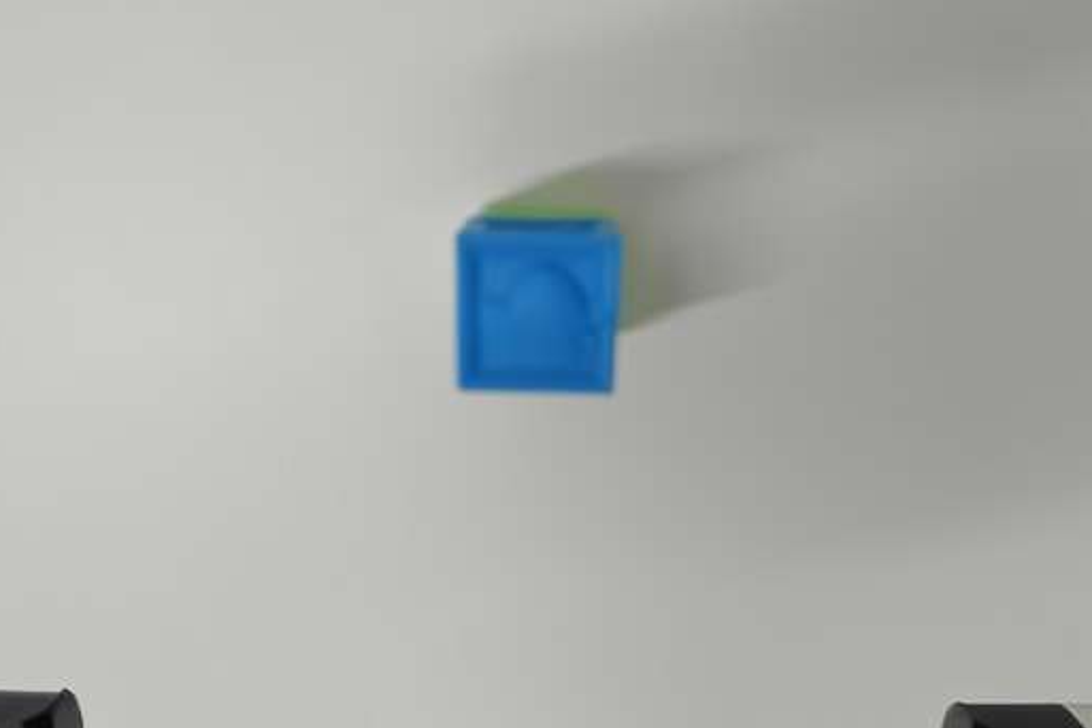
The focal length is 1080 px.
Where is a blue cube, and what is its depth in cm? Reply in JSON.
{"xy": [539, 279], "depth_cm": 35.6}
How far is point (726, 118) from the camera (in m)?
0.436
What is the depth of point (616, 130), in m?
0.438
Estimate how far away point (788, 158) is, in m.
0.440
